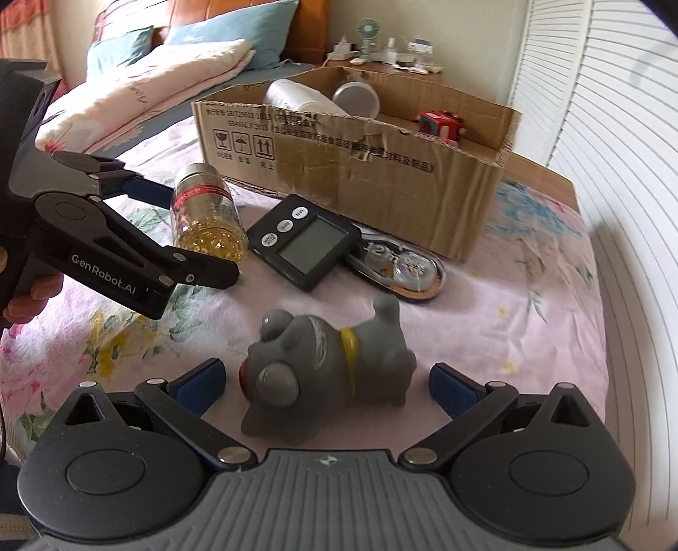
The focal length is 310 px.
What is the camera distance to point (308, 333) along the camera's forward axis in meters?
0.120

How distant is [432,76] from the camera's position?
0.950 m

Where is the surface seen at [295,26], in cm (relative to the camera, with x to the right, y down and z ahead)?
(-13.0, -111.2, 97.4)

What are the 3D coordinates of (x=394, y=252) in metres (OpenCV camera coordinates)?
(0.043, -0.024, 0.195)

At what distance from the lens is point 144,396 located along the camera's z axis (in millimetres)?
76

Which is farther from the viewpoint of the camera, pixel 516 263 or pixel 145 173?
pixel 145 173

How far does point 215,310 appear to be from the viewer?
0.575ft

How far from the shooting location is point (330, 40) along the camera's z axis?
107.8 cm

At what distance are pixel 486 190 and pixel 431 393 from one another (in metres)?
0.110

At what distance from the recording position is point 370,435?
13.0 centimetres

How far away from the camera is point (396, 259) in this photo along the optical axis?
0.188 metres

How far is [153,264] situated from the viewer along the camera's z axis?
12.3 centimetres

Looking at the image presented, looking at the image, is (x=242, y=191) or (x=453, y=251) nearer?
(x=453, y=251)

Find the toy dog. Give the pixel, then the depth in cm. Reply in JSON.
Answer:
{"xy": [326, 369], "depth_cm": 11.3}

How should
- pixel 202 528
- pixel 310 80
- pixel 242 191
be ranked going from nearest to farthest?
pixel 202 528
pixel 242 191
pixel 310 80

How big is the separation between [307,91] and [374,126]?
0.129 metres

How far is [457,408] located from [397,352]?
32 mm

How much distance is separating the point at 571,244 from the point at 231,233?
281 mm
